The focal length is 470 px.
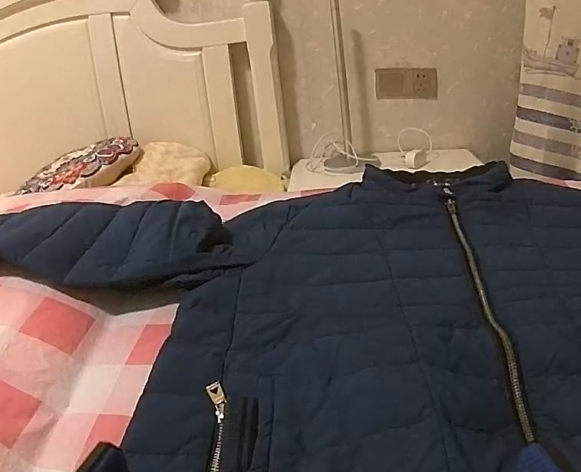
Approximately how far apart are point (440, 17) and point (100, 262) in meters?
1.167

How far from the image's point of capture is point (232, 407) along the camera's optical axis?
0.308 meters

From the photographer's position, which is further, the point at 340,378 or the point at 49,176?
the point at 49,176

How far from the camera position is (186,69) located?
4.209 ft

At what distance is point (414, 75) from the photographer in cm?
128.6

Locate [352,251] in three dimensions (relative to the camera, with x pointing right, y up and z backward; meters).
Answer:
(0.063, -0.015, -0.480)

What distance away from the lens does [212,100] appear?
1.314 metres

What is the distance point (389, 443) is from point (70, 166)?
1073 millimetres

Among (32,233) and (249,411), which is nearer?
(249,411)

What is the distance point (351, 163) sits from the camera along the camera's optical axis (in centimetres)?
127.3

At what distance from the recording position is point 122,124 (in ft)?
4.466

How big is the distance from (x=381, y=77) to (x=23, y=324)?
3.839 ft

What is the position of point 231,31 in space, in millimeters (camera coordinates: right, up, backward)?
(-166, 568, -1219)

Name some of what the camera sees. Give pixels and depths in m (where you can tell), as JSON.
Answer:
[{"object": "nightstand", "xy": [392, 160]}, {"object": "navy quilted jacket", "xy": [402, 391], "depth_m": 0.292}, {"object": "white headboard", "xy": [80, 77], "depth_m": 1.304}]

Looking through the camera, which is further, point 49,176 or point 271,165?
point 271,165

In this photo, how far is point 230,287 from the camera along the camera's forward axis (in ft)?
1.441

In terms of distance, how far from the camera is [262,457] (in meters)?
0.266

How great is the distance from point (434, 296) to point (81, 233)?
14.63 inches
